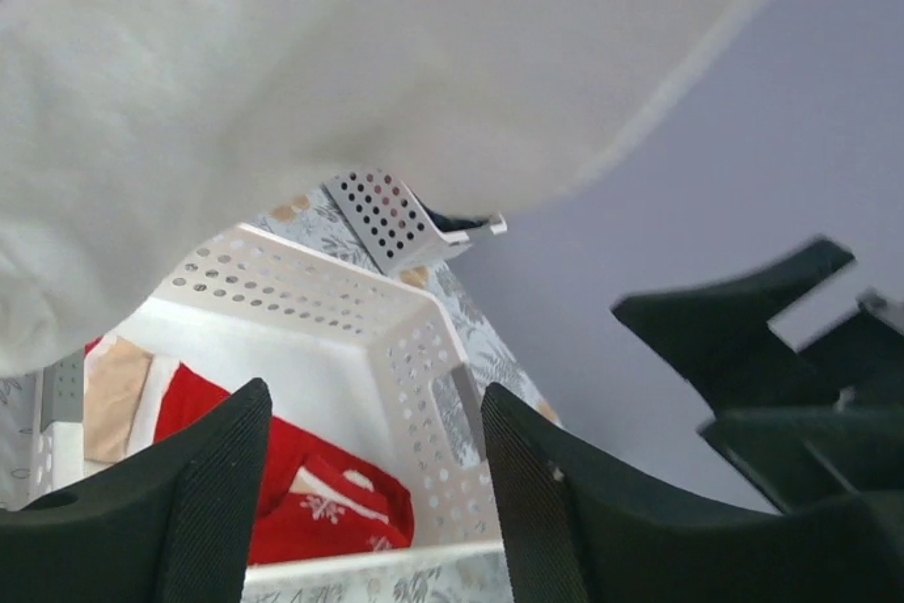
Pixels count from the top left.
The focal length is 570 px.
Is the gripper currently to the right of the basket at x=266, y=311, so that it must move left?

yes

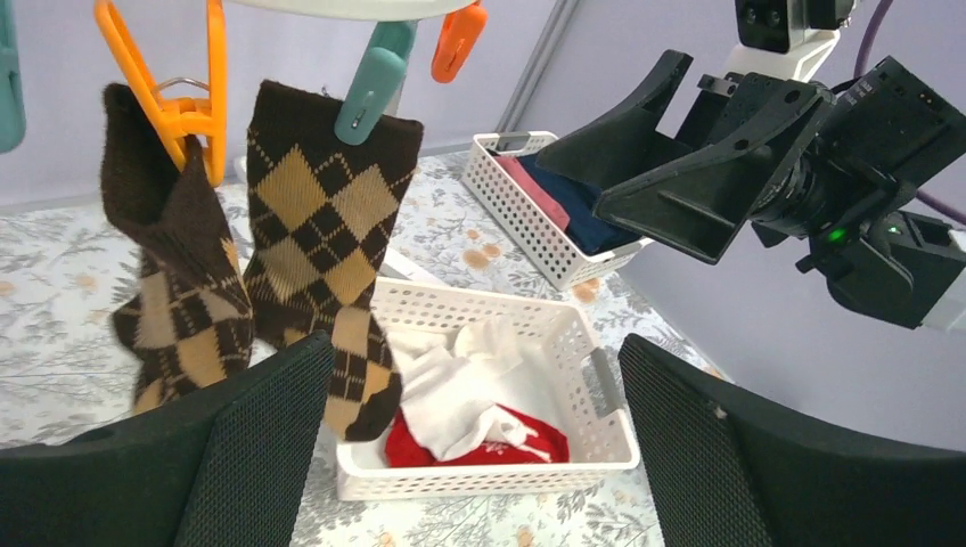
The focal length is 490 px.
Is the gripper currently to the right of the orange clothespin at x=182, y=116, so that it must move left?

yes

